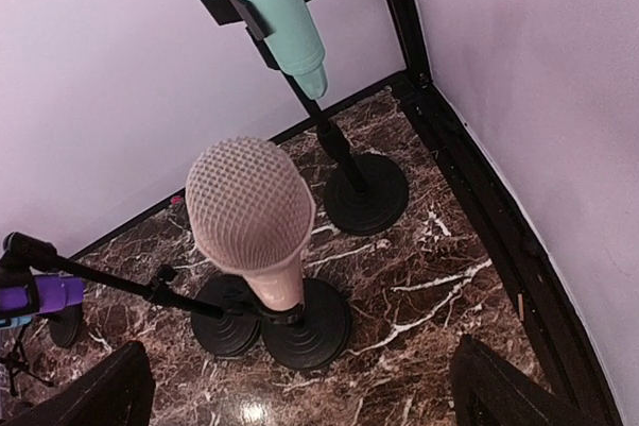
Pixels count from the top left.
Relative to the gripper, the stand near (366, 193) is on the right.
To be in line with the pink microphone near (251, 206), the fingertips should slide 1.7 cm to the left.
To point straight at the pink microphone near (251, 206), the robot's hand shifts in its camera picture up.
In the gripper's forward direction, the gap from the tips to the stand near (366, 193) measures 33.0 cm.
Along the gripper's pointing direction, the pink microphone near (251, 206) lies ahead of the fingertips by 4.1 cm.
